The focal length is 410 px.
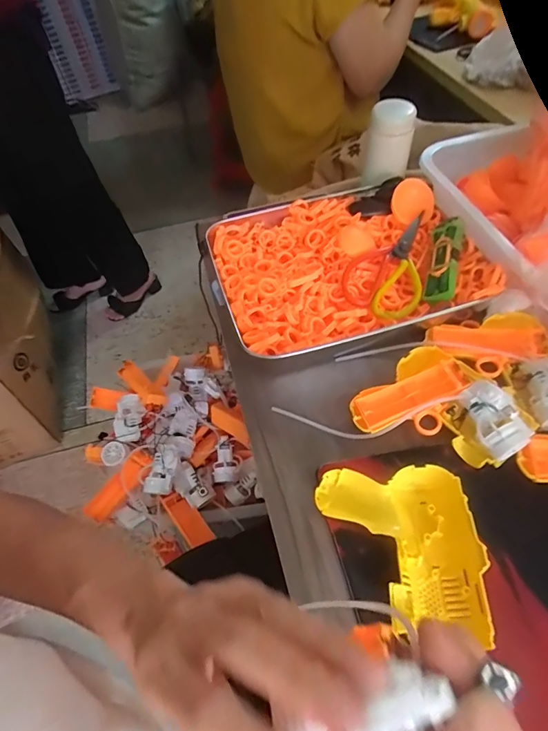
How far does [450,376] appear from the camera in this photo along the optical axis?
0.404 m

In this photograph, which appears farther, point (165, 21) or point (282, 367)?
point (165, 21)

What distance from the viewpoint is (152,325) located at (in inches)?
59.12

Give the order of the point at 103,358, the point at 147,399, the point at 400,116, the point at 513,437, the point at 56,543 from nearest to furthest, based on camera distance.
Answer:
1. the point at 56,543
2. the point at 513,437
3. the point at 400,116
4. the point at 147,399
5. the point at 103,358

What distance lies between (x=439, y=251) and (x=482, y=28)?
0.924 m

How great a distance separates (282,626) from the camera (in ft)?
0.541

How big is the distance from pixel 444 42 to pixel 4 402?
1.462 meters

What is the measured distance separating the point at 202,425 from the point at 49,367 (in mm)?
759

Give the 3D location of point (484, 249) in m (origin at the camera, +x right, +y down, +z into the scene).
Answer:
(0.241, -0.133, 0.474)

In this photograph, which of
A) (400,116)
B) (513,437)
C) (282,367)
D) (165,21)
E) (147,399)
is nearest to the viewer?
(513,437)

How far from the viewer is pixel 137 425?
60.7 cm

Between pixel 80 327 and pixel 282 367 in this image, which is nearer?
pixel 282 367

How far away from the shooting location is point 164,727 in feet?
0.913

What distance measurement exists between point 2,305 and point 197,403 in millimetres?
706

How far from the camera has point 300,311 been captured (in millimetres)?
456

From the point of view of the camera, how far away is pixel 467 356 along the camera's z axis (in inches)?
17.32

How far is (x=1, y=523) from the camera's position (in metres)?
0.296

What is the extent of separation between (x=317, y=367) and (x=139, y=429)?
0.989 ft

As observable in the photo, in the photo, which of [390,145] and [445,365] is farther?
[390,145]

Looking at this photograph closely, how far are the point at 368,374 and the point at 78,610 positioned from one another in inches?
13.31

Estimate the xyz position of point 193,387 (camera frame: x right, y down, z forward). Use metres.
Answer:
(-0.133, 0.037, 0.682)

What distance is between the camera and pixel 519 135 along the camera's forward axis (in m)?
0.548

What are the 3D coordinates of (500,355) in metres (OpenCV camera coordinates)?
(0.234, -0.010, 0.425)
